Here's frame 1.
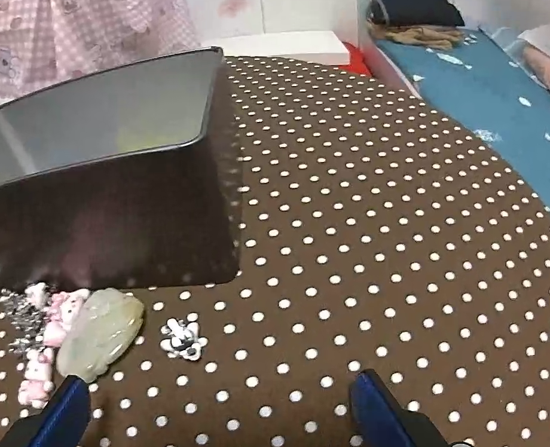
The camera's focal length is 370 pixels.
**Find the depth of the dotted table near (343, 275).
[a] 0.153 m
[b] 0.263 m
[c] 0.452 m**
a

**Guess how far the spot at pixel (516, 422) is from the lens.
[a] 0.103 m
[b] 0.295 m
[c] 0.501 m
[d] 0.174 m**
a

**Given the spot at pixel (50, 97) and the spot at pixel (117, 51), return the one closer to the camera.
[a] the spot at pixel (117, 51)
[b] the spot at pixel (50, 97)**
b

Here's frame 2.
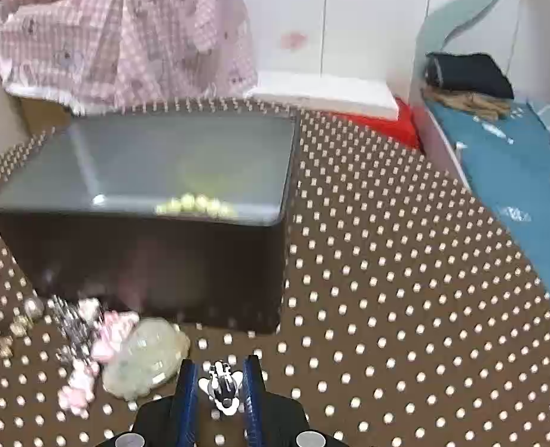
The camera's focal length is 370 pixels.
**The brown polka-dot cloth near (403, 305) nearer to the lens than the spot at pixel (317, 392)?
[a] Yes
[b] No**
b

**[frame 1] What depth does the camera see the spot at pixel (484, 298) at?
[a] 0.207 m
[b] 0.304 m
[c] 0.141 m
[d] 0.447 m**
c

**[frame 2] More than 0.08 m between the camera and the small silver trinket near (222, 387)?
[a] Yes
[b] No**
a

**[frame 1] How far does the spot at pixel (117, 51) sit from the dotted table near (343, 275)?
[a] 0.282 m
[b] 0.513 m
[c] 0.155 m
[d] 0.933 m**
d

